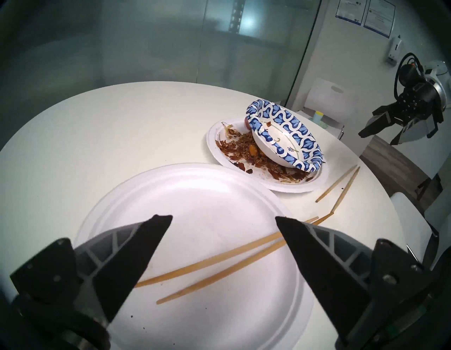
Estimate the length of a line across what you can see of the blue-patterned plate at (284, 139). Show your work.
Actual size ≈ 16.5 cm
Edge pixels: (249, 105), (316, 170)
Size in the image = √((316 − 249)² + (170 − 105)²) = 93 px
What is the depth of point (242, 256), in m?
0.190
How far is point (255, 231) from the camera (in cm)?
21.9
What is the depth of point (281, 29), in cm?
108.2
